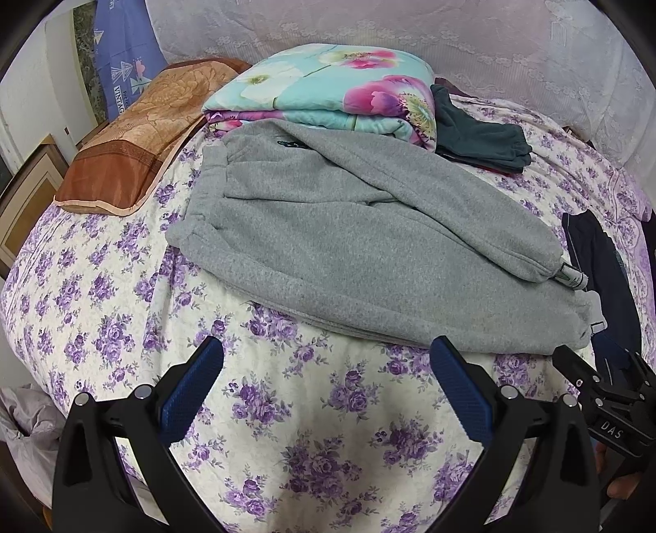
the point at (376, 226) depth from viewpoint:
304 millimetres
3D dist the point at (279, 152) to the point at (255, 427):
350 millimetres
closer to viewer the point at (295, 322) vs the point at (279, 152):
the point at (295, 322)
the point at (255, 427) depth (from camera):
200 millimetres
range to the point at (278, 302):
230 millimetres
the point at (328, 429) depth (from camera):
204 millimetres
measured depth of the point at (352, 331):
236 millimetres
